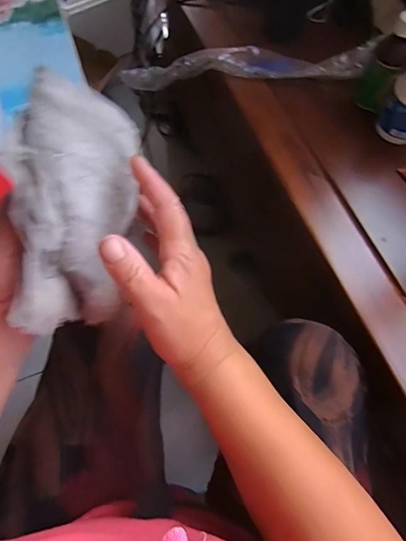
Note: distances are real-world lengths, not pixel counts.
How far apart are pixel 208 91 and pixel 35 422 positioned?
0.711 metres

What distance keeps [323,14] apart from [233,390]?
0.687 metres

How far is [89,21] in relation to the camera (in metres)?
1.041

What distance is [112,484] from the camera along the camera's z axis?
36.6 cm

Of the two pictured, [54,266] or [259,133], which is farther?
[259,133]

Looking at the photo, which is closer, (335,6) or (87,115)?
(87,115)

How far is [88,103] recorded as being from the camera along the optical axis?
0.284m

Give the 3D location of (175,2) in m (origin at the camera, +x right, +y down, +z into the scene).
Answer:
(-0.053, -0.513, 0.711)

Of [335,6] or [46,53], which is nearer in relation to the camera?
[46,53]

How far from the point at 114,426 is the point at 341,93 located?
0.582 meters

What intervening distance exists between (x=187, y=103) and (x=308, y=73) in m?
0.356

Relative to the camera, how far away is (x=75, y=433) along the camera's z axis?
376 millimetres

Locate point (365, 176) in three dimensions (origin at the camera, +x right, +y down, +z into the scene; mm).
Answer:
(284, -164, 649)

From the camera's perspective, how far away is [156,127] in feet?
3.591

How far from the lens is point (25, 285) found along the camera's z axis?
0.803ft

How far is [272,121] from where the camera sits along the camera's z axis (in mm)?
562

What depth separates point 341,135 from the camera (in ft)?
1.998

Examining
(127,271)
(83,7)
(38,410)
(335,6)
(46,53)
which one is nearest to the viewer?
(127,271)

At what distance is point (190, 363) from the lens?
26.7cm

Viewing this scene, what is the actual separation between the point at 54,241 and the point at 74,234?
18mm

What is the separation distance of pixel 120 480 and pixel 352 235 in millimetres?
408

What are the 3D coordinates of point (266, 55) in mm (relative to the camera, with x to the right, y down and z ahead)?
(103, -347, 599)

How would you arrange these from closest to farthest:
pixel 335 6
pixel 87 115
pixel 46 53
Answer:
1. pixel 87 115
2. pixel 46 53
3. pixel 335 6
